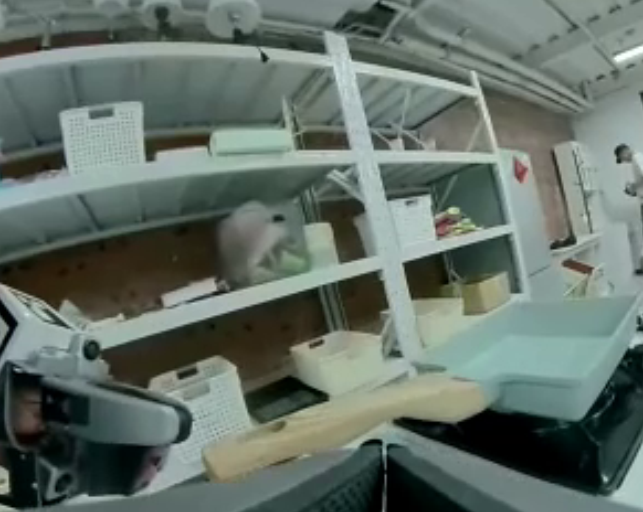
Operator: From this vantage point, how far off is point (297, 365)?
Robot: 1281mm
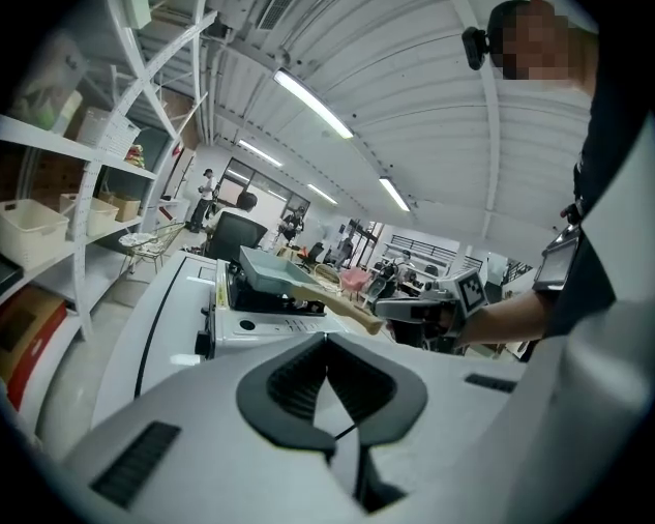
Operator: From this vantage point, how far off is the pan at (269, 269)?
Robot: 444mm
